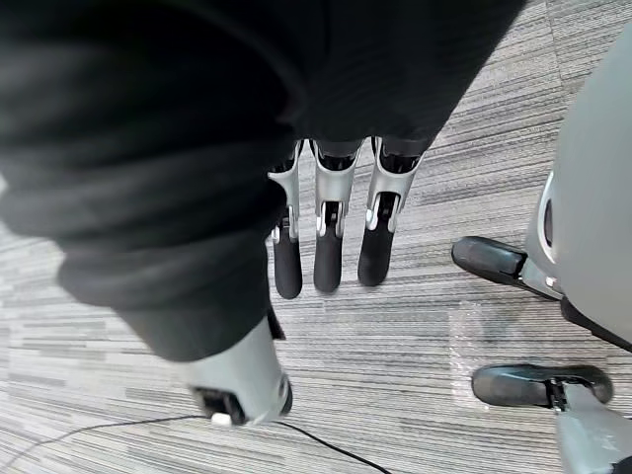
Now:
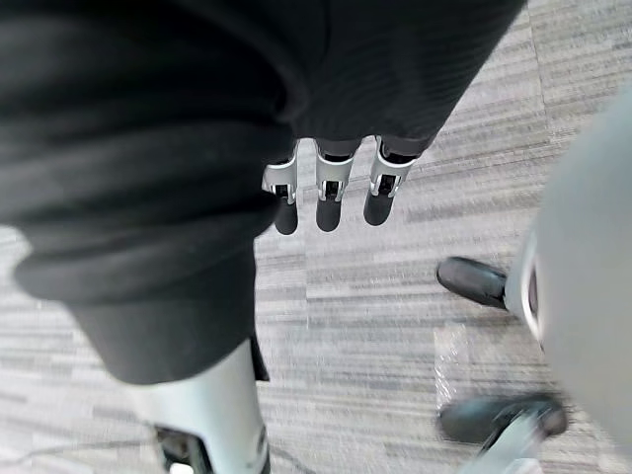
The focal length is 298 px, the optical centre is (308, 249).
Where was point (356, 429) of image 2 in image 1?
[373, 405]
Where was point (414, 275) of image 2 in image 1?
[428, 256]
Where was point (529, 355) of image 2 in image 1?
[545, 331]
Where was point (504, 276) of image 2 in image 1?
[519, 253]
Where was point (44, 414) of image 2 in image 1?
[81, 394]
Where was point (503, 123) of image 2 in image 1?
[518, 102]
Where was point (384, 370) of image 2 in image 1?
[399, 349]
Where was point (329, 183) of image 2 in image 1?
moved
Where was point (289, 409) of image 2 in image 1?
[308, 387]
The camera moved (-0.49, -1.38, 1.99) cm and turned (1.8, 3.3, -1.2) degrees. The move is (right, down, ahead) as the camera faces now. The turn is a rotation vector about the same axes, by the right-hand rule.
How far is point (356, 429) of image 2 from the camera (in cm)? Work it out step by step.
Same point in image 1: (373, 405)
Lens distortion: small
Without the rotation = (373, 405) rotated by (-1.8, -3.3, 1.2) degrees = (353, 417)
Shift in y = 417 - 429 = -12 px
Pixels from centre = 417 - 249 = 168 px
Depth = (focal length * move down - pixels from centre * move ahead) / shift = (298 * (-1.38) - 168 * 1.99) / (-12) = (-411.24 - 334.32) / (-12) = -745.56 / (-12) = 62.1 cm
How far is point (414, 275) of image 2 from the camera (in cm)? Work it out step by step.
Same point in image 1: (428, 256)
Lens distortion: small
Without the rotation = (428, 256) rotated by (-1.8, -3.3, 1.2) degrees = (408, 267)
Shift in y = 267 - 275 = -8 px, too small to triangulate
Depth by eye: about 59.9 cm
